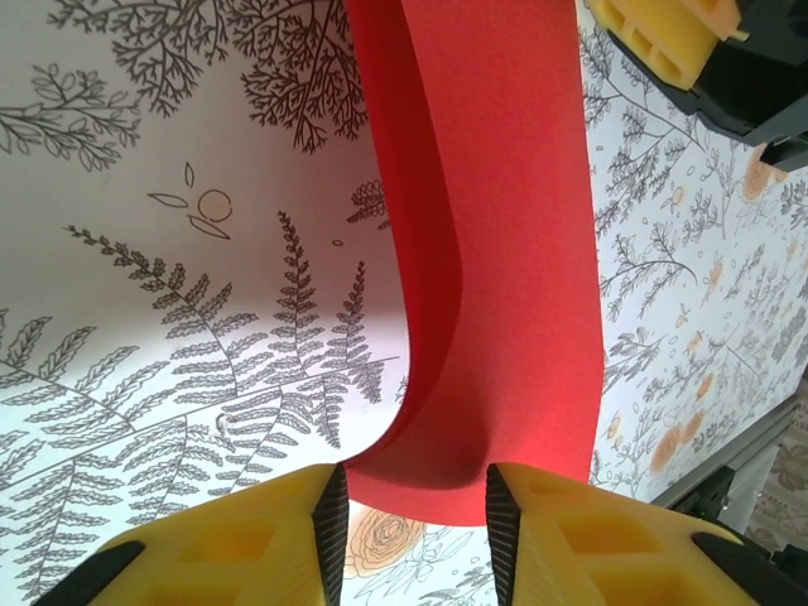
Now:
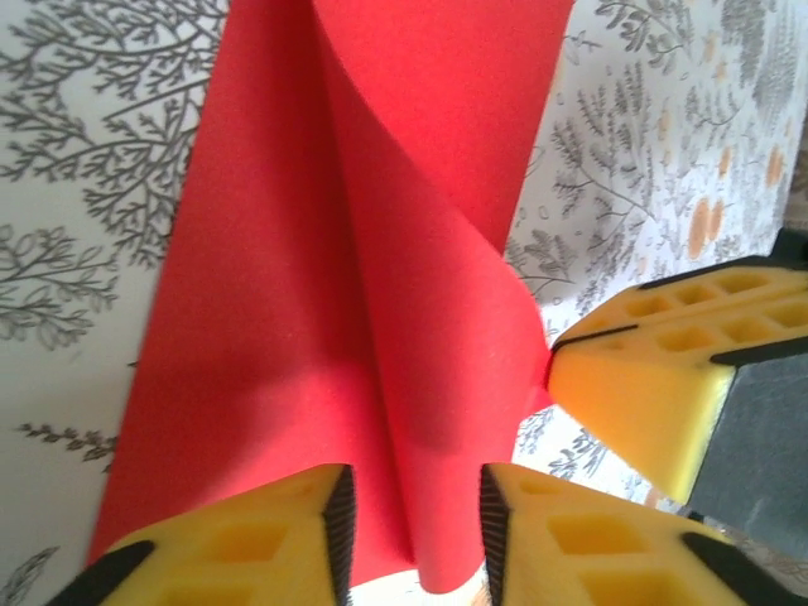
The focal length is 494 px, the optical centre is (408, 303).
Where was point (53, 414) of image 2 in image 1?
[90, 224]
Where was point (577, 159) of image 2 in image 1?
[604, 70]
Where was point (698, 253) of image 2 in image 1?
[757, 194]
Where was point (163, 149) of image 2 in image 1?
[177, 14]
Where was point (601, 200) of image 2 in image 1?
[631, 117]
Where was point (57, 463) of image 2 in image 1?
[94, 262]
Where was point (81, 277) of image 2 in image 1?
[111, 115]
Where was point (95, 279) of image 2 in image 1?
[122, 119]
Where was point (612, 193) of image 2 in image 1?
[646, 112]
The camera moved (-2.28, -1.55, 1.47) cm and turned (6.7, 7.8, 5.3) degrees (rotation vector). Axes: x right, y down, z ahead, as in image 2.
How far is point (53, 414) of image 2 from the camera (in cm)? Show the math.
In image 1: (90, 224)
Lens distortion: small
Without the rotation = (90, 224) rotated by (-6.7, -7.8, -5.3) degrees = (-15, 313)
Disparity in y = 313 - 414 = -101 px
Pixels from centre = 313 - 303 = 10 px
Depth = (focal length * move down - pixels from centre * move ahead) / disparity = (494 * (-1.55) - 10 * 1.47) / (-101) = (-765.7 - 14.7) / (-101) = -780.4 / (-101) = 7.7 cm
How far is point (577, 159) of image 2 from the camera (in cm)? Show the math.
In image 1: (604, 70)
Lens distortion: small
Without the rotation = (604, 70) rotated by (-6.7, -7.8, -5.3) degrees = (505, 132)
Disparity in x = 505 - 577 = -72 px
Pixels from centre = 505 - 408 = 97 px
Depth = (focal length * move right - pixels from centre * move ahead) / disparity = (494 * (-2.28) - 97 * 1.47) / (-72) = (-1126.32 - 142.59) / (-72) = -1268.91 / (-72) = 17.6 cm
